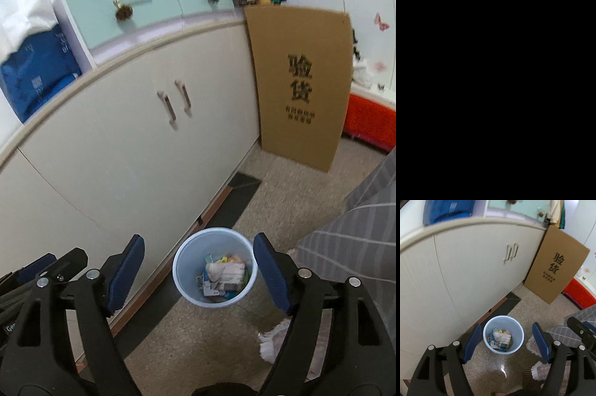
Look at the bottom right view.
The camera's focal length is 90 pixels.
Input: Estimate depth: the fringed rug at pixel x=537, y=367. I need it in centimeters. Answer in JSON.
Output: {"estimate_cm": 31.2}
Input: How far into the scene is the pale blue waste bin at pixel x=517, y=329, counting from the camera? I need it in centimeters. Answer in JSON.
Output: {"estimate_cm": 58.2}
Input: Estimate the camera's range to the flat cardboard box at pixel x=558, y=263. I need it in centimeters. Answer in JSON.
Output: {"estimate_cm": 71.3}
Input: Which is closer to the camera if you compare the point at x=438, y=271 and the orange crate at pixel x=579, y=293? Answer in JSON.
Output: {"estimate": "point at x=438, y=271"}
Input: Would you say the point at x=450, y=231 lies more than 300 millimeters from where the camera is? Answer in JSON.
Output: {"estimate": false}
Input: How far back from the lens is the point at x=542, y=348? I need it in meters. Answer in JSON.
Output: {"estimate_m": 0.071}
